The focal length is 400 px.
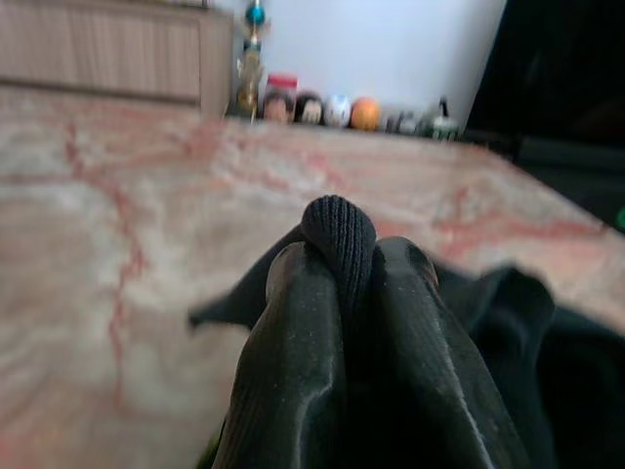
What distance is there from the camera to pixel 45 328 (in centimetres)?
24.0

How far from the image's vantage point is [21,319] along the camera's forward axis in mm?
244

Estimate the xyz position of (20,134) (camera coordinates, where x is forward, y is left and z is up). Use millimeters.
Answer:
(526, 396, 134)

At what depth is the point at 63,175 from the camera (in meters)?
0.433

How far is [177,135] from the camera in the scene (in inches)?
24.07

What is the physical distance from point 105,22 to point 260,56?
58.6cm

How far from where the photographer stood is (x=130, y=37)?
2.586 ft

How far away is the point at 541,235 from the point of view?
1.513 feet

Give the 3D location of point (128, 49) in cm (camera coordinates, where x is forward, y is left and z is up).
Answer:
(79.7, 38.0, 37.5)

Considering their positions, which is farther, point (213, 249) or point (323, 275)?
point (213, 249)

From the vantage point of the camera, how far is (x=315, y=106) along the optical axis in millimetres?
1324

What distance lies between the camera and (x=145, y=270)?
0.303m

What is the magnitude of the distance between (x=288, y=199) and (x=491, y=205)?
0.891 feet

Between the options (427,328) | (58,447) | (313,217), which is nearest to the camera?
(427,328)

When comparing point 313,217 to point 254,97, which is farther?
point 254,97

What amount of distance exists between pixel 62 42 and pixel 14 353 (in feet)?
2.583

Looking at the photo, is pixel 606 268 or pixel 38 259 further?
pixel 606 268

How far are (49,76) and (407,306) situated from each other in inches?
39.00

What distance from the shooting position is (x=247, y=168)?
523 millimetres

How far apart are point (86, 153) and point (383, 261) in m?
0.527

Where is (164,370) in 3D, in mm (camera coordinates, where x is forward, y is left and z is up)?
(225, 86, -77)

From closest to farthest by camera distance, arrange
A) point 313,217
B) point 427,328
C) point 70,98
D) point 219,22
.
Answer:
1. point 427,328
2. point 313,217
3. point 70,98
4. point 219,22

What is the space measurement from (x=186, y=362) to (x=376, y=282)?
0.623ft
